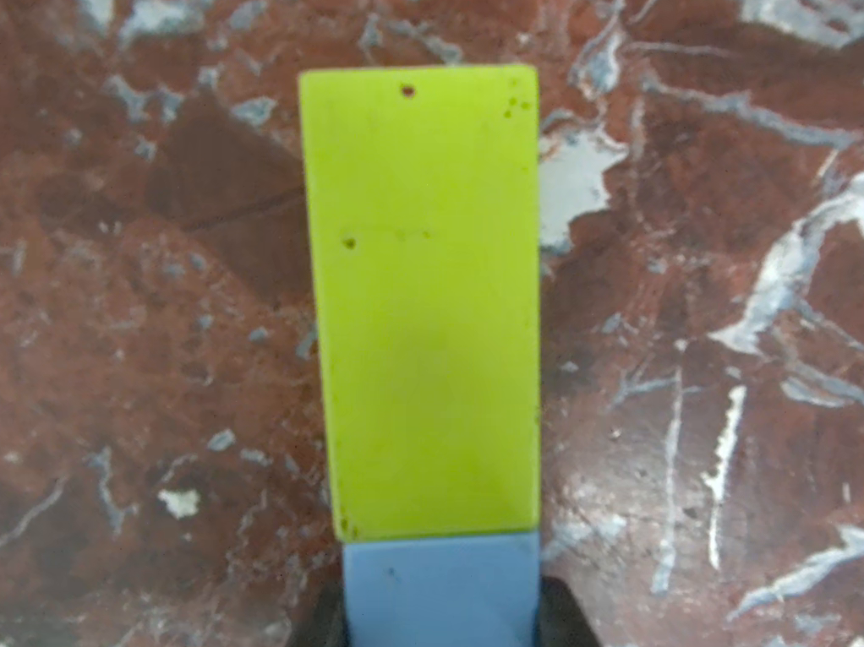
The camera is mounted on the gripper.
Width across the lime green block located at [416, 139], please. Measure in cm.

Around 2.9 cm.

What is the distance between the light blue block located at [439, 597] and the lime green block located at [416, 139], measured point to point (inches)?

Around 2.4 in.

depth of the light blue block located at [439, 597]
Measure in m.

Around 0.082 m.

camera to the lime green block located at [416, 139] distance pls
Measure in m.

Around 0.071 m.

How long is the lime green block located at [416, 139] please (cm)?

Around 5.9 cm.

